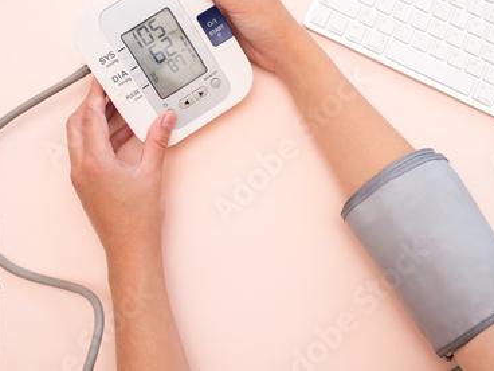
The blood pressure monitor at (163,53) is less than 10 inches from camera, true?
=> no
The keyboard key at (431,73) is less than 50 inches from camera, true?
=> yes
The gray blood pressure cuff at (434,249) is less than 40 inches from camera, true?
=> yes
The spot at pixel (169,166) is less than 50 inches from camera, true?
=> yes
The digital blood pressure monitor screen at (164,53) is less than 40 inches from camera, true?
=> yes
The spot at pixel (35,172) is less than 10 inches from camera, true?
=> no
